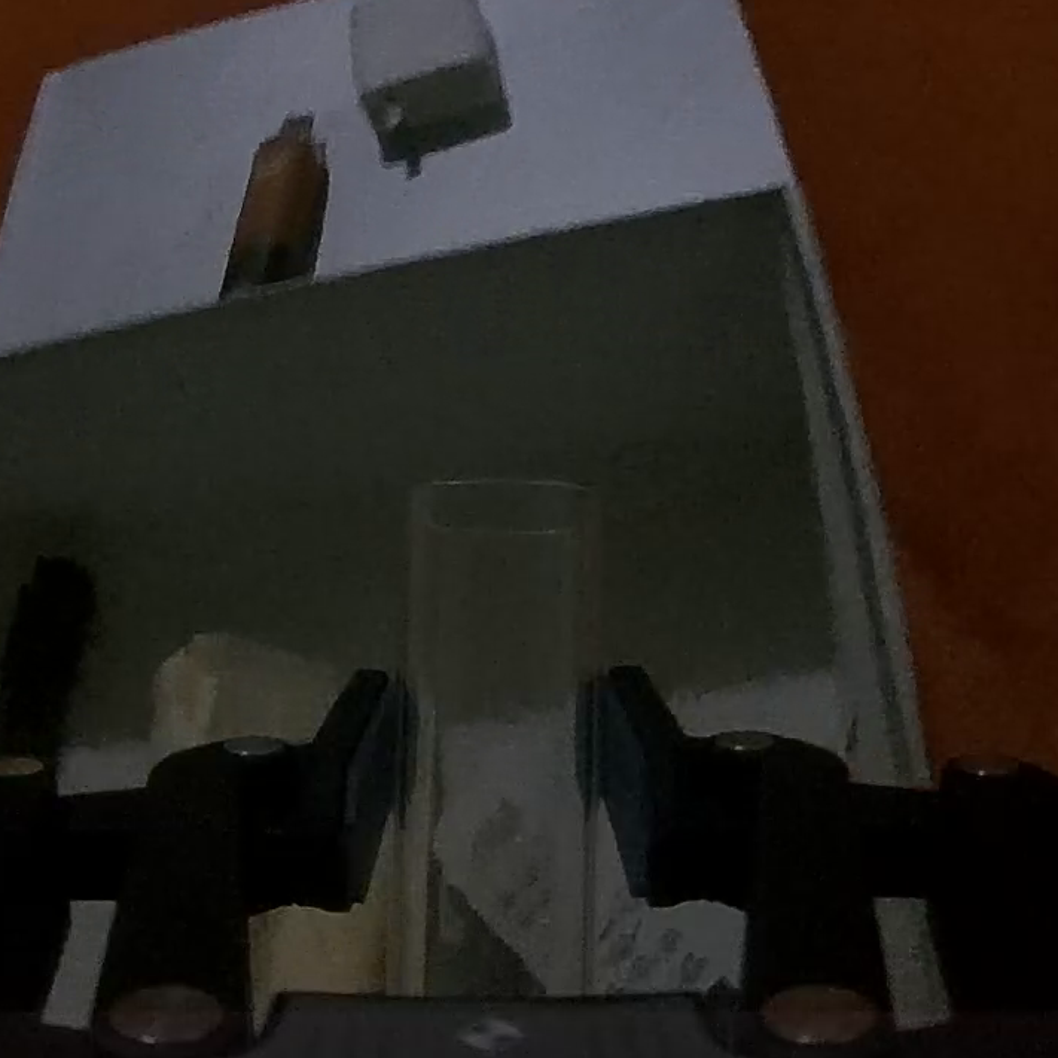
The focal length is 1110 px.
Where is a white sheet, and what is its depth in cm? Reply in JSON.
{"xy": [581, 85], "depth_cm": 44.5}
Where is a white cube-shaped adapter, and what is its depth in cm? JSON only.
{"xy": [427, 63], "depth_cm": 43.2}
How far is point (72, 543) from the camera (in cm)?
43.1
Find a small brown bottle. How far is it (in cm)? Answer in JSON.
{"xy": [283, 197], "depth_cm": 42.6}
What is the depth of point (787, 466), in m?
0.380
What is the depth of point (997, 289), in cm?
39.3
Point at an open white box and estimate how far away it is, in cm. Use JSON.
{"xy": [268, 457], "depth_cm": 38.2}
